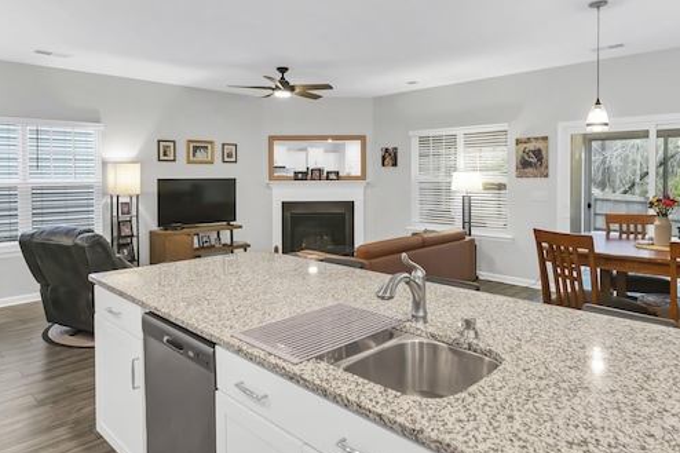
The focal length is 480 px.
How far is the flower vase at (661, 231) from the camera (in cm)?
351.0
